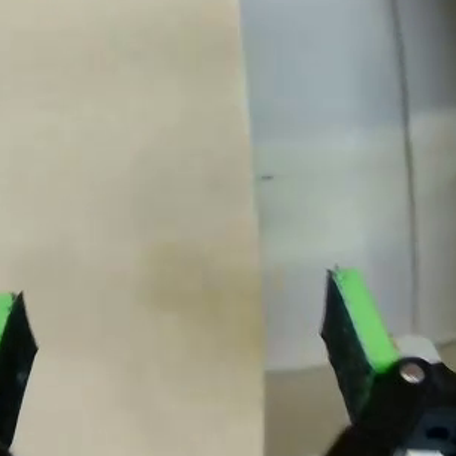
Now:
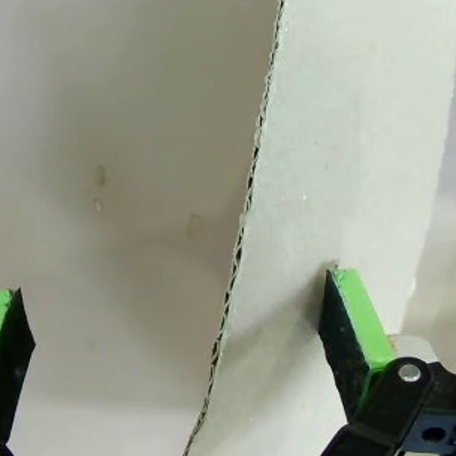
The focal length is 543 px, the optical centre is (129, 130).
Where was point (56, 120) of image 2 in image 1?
out of view
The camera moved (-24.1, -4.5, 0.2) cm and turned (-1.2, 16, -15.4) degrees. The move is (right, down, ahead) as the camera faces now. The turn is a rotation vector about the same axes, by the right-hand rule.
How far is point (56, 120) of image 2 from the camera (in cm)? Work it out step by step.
Match in image 1: out of view, so can't triangulate
Depth by eye ≈ 26.9 cm
